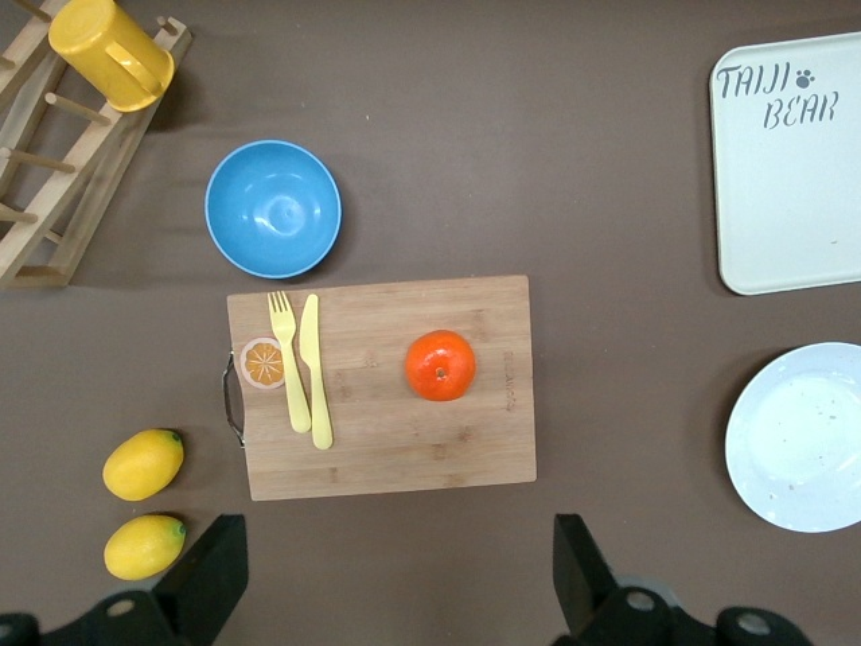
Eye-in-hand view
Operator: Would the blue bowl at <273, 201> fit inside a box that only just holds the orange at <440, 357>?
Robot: no
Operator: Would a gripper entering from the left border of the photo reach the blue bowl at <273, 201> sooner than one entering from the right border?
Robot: yes
